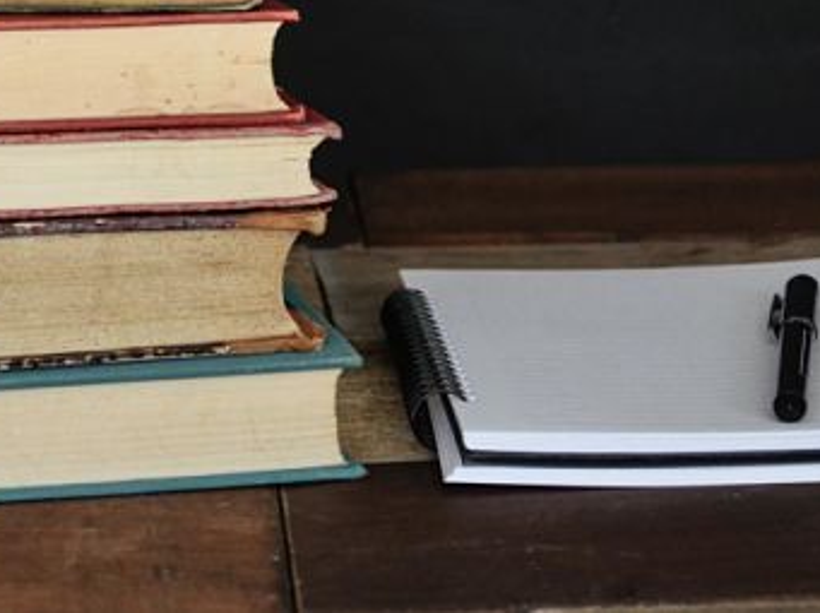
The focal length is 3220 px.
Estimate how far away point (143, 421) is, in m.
0.883
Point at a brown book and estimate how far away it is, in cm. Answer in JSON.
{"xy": [13, 287], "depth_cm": 87.1}
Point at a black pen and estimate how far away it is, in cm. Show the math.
Location: (794, 342)
Opposite edges: (789, 419), (799, 275)
Apparent size = sqrt((799 - 789)**2 + (419 - 275)**2) = 144 px
Actual size ~ 4.2 cm
Depth = focal length * actual size / apparent size = 3220 * 4.2 / 144 = 93.9 cm
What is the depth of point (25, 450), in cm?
87.6
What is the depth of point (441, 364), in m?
0.929
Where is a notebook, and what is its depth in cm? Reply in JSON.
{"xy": [696, 378], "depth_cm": 93.0}
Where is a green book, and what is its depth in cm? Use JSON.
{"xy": [49, 424], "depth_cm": 87.7}
